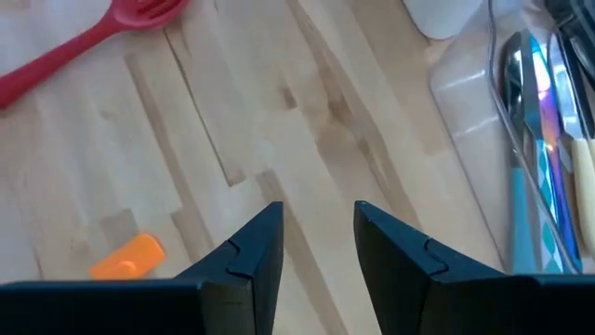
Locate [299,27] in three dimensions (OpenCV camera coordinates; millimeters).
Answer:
(4, -133, 292)

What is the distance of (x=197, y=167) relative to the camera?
273 mm

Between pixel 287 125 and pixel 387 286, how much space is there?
0.705ft

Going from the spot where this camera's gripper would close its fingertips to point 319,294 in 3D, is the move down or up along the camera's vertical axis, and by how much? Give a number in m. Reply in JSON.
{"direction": "down", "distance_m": 0.093}

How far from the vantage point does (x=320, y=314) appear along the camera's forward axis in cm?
26.0

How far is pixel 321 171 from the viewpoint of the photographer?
0.904 ft

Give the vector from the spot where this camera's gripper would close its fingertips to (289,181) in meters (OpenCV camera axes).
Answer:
(-0.016, -0.003, 0.164)

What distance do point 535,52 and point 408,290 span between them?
33.1cm

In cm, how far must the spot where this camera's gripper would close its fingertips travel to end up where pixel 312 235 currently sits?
16.5

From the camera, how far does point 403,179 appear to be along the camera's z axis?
0.277 metres

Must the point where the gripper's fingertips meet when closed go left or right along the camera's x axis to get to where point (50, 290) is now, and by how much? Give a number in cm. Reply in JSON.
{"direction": "left", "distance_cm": 3.9}

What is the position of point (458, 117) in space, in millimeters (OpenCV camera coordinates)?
(154, -45, 286)

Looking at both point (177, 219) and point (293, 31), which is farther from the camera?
point (293, 31)

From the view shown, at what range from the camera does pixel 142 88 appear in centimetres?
28.0

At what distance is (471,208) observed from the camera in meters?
0.275

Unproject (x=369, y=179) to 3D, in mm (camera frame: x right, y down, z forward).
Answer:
(67, 13, 276)

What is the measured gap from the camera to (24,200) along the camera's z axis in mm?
265

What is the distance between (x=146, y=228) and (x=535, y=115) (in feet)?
1.217

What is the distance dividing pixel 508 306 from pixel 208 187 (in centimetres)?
25.4

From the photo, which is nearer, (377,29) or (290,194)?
(290,194)

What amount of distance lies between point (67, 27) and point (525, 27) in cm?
44.5

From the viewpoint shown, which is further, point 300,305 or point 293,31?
point 293,31

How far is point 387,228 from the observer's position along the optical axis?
82 millimetres

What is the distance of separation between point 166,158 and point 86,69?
0.116m

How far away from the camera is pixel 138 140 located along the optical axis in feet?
0.900
